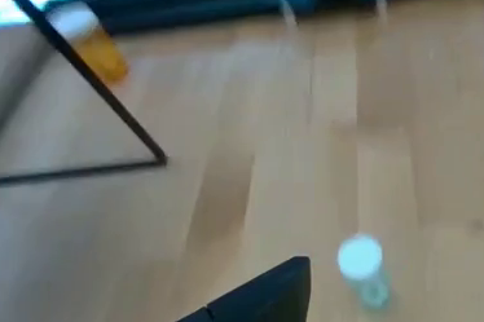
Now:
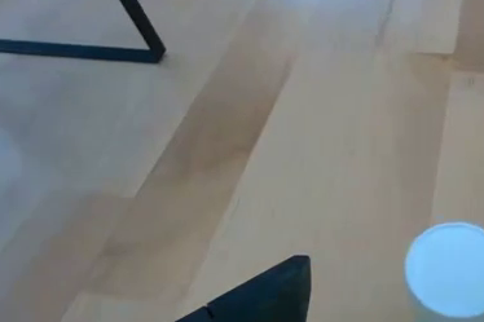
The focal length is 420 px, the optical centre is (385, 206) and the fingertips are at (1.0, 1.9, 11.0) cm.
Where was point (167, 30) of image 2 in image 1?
[162, 140]
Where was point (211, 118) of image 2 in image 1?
[213, 198]
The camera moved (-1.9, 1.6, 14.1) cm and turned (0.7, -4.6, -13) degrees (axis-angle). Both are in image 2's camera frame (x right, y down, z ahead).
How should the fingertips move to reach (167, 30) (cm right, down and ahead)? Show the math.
Match in image 1: (162, 140)
Lens distortion: small
Corrected for the turn = (162, 140) rotated by (-0.7, 4.6, 13) degrees = (223, 105)
Disparity in y = 105 − 30 = 75 px
Pixels from centre = 105 − 206 = -101 px
Depth = (focal length × move down − pixels from centre × move ahead) ÷ disparity = (420 × 1.6 − (-101) × 14.1) ÷ 75 = (672 − (-1424.1)) ÷ 75 = 2096.1 ÷ 75 = 27.9 cm
Right of the camera ≈ -14.7 cm
Down from the camera ≈ -11.9 cm
Offset = (right, down, depth) − fingertips = (-14.7, -11.9, 27.9) − (1.0, 1.9, 11.0) = (-15.7, -13.8, 16.9) cm
Is that point where the fingertips would close? no
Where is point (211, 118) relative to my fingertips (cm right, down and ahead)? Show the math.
Match in image 1: (213, 198)
Lens distortion: small
Corrected for the turn = (213, 198) rotated by (-0.7, 4.6, 13) degrees = (256, 170)
Disparity in y = 170 − 118 = 52 px
Pixels from centre = 170 − 206 = -36 px
Depth = (focal length × move down − pixels from centre × move ahead) ÷ disparity = (420 × 1.6 − (-36) × 14.1) ÷ 52 = (672 − (-507.6)) ÷ 52 = 1179.6 ÷ 52 = 22.7 cm
Right of the camera = (x − centre x) × depth ÷ focal length = (211 − 385) × 22.7 ÷ 420 = -9.4 cm
Down from the camera = (y − centre y) × depth ÷ focal length = (118 − 206) × 22.7 ÷ 420 = -4.8 cm
Offset = (right, down, depth) − fingertips = (-9.4, -4.8, 22.7) − (1.0, 1.9, 11.0) = (-10.4, -6.7, 11.7) cm
Is that point where the fingertips would close? no
